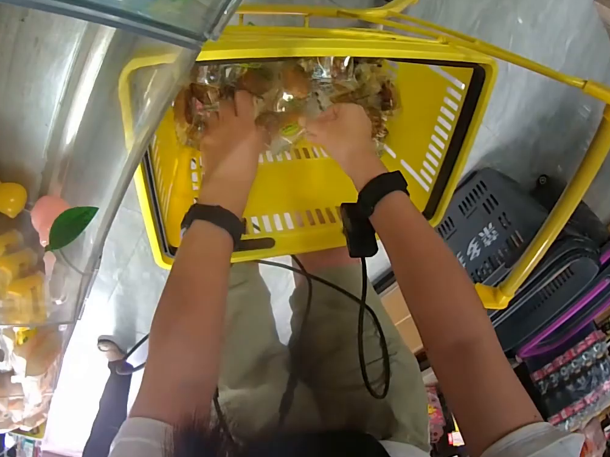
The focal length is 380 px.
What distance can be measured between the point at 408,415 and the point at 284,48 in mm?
455

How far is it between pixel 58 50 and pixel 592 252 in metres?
1.299

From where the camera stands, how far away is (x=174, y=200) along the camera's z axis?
19.58 inches

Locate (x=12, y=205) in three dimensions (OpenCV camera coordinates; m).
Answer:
(-0.303, -0.014, 0.302)

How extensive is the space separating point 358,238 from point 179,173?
0.938 feet

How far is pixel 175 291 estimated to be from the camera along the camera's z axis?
30.5 cm

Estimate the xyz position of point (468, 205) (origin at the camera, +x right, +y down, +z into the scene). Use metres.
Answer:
(0.525, -0.062, 1.117)

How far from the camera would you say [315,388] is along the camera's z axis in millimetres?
452

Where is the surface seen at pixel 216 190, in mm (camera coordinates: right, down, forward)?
(-100, -42, 412)

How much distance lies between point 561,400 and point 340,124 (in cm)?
170.9

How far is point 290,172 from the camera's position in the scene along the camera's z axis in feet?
1.910

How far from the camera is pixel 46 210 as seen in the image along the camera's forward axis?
279 mm

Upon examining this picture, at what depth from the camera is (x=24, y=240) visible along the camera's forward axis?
0.318 metres

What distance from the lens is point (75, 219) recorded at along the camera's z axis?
10.63 inches

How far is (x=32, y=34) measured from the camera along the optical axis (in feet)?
0.701

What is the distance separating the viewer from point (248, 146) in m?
0.423
